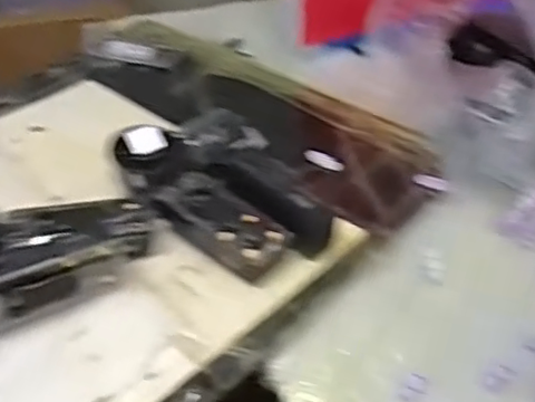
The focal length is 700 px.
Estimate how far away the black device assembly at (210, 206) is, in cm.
55.4
